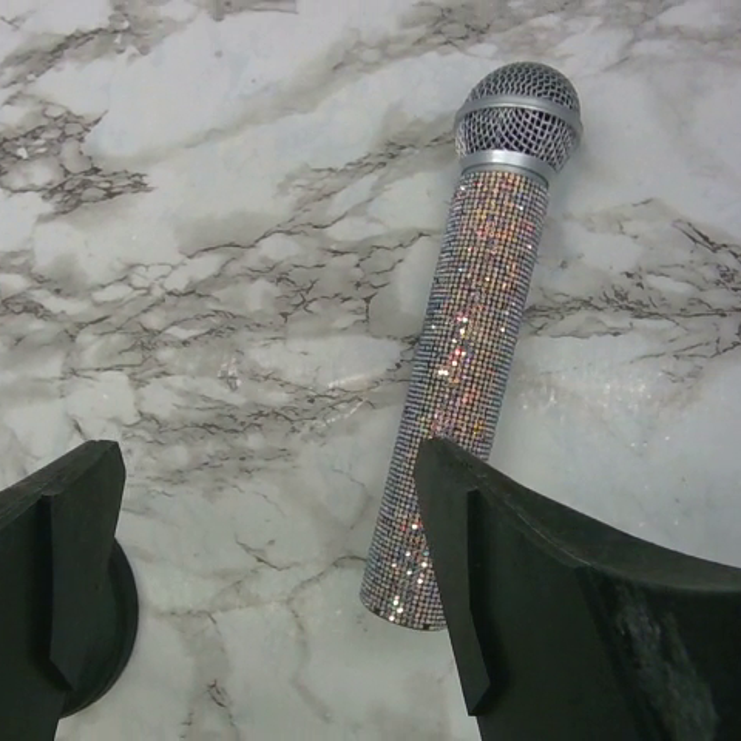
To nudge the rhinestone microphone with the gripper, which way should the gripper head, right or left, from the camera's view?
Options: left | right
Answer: right
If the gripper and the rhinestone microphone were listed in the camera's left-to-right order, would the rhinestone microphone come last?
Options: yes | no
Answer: yes
